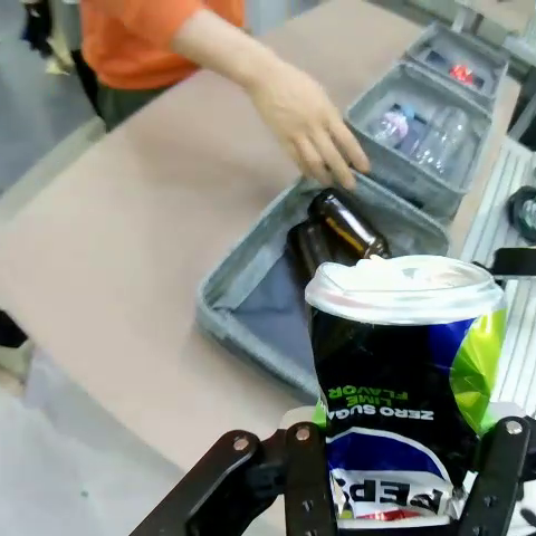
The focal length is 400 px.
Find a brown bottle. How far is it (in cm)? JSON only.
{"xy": [332, 207], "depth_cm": 52.2}
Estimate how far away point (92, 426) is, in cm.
110.1
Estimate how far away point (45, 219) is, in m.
0.50
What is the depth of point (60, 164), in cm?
144.0
